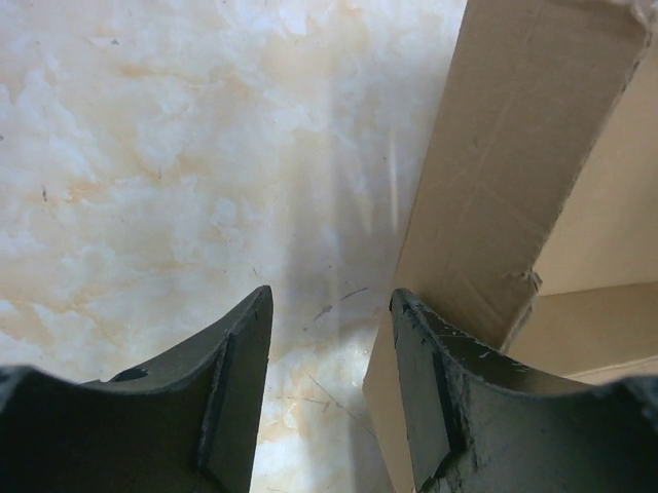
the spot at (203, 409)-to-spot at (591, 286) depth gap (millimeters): 187
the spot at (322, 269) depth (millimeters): 244
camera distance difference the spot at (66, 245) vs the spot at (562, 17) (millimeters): 123
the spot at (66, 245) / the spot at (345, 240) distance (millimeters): 152
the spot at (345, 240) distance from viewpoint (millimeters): 250
